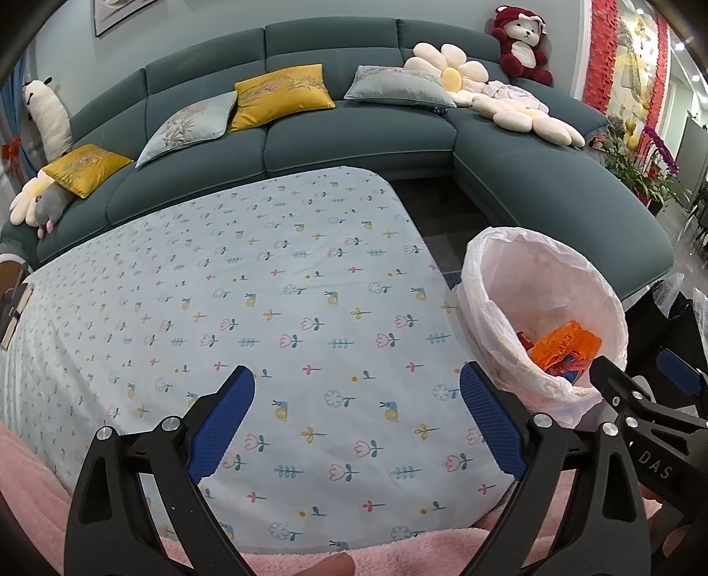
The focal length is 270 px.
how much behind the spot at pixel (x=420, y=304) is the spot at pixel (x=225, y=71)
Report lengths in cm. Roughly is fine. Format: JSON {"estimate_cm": 65}
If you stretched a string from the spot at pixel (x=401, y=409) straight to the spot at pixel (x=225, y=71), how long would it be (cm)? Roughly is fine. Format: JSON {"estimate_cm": 158}
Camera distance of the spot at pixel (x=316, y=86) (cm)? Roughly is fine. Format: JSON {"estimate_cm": 89}
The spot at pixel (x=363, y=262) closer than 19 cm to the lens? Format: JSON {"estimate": false}
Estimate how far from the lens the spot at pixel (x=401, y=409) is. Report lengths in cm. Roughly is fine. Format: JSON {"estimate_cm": 22}
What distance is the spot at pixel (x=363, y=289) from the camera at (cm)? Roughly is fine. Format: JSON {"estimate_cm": 31}
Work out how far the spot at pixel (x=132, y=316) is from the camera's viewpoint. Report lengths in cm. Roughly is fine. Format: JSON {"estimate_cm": 29}
